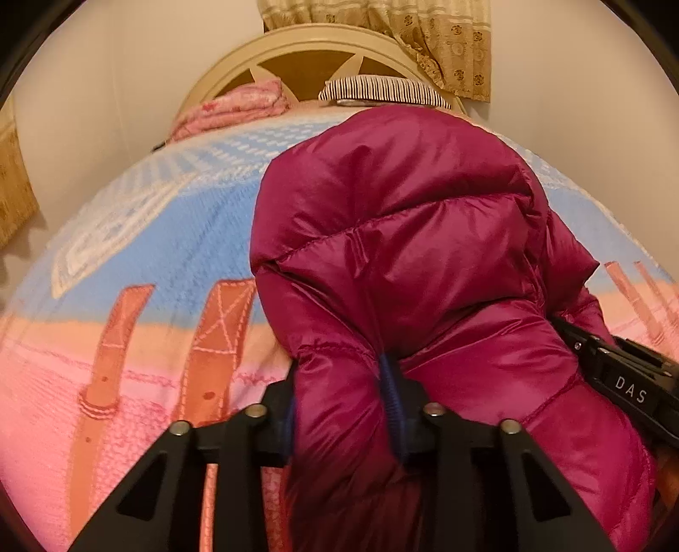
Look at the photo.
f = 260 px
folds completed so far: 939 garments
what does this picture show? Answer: Black grippers are at a puffy magenta garment in front of a bed with a colorful printed cover.
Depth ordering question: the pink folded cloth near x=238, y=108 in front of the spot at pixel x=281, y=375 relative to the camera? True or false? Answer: false
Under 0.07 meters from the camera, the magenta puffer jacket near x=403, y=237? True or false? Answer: false
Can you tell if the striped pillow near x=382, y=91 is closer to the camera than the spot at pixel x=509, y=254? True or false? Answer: false
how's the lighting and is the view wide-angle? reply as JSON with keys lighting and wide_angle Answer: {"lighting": "warm indoor", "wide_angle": true}
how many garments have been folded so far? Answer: 939 garments have been folded so far.
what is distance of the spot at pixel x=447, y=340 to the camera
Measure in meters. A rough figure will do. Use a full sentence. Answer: The range from the camera to the spot at pixel x=447, y=340 is 0.12 meters.
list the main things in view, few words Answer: puffy magenta garment, bed, pillow, folded pink cloth, curtains, black grippers
